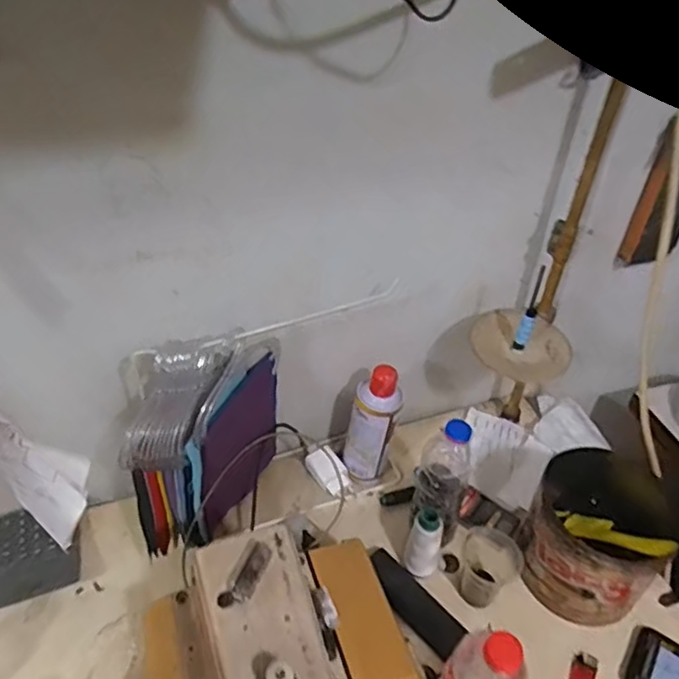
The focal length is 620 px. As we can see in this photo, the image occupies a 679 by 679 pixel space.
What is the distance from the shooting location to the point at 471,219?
0.738 metres

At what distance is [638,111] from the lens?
700mm

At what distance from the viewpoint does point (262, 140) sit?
1.882 ft

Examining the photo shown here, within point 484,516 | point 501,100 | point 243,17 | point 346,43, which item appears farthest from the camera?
point 484,516

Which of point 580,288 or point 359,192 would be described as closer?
point 359,192

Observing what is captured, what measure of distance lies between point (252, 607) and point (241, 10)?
1.580ft

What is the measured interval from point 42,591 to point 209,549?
0.358 metres

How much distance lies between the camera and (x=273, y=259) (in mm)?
672

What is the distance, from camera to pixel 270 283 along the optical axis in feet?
2.262

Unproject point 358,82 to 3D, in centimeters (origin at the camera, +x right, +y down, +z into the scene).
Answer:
(1.8, -24.0, 56.2)

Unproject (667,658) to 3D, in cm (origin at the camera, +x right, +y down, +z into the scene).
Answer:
(37.9, 36.7, 75.9)

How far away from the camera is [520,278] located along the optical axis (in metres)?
0.834

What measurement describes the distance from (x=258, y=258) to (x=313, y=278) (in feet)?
0.220

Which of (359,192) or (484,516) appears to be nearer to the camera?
(359,192)

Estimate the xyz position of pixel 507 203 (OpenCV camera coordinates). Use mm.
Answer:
(200, -164, 737)

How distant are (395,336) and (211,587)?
43.6 centimetres

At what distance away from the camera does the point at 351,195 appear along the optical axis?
0.637 metres

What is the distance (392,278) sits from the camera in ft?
2.503

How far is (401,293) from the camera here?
791 mm

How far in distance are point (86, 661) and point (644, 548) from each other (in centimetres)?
65.5

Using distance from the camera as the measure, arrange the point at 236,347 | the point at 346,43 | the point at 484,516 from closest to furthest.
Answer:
the point at 346,43, the point at 236,347, the point at 484,516

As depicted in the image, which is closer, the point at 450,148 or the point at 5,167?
the point at 5,167

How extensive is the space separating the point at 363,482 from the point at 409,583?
14.4 cm
